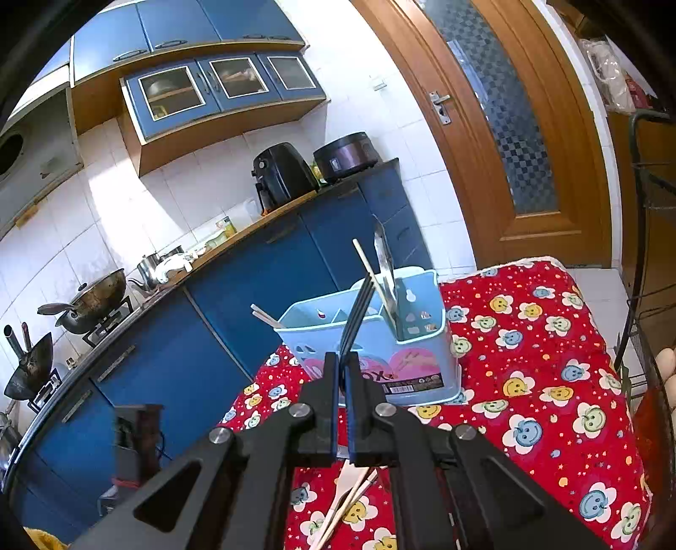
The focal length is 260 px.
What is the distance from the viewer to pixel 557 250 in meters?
0.987

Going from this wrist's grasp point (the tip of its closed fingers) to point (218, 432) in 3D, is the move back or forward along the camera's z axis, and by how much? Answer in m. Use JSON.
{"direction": "back", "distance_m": 0.065}

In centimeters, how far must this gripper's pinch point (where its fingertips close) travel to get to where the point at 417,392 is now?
18.4

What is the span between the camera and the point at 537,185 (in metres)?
0.903

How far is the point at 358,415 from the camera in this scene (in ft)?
0.254

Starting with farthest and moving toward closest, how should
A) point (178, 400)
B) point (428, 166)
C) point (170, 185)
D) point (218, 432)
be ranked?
point (428, 166) → point (170, 185) → point (178, 400) → point (218, 432)

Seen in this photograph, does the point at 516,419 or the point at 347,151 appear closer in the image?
the point at 516,419

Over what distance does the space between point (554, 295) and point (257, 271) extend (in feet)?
2.469

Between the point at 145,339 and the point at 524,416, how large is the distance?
0.765 meters

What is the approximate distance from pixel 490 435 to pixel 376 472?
119mm

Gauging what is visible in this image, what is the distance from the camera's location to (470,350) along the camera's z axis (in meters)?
0.312

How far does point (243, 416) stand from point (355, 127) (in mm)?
1545

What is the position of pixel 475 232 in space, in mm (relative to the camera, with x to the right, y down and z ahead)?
(759, -341, 1274)

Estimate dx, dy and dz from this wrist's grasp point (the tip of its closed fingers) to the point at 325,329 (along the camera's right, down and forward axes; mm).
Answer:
(-15, 0, 131)

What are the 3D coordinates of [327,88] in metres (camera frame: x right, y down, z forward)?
(-0.071, -1.253, 1.216)

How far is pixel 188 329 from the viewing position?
0.618m

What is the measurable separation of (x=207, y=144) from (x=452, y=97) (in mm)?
1255

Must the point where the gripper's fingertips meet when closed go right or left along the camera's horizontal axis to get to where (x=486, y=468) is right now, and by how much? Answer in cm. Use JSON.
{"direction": "right", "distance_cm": 4.0}

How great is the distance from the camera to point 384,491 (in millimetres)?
195

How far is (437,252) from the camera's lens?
1.540m

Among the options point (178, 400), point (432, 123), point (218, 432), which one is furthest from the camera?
point (432, 123)

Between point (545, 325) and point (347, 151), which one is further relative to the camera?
point (347, 151)

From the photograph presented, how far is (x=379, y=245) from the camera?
10.44 inches

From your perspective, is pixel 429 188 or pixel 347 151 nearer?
pixel 347 151

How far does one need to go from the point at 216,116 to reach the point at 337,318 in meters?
1.061

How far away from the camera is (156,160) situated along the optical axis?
830 mm

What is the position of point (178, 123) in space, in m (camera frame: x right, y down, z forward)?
(-0.630, -0.667, 0.707)
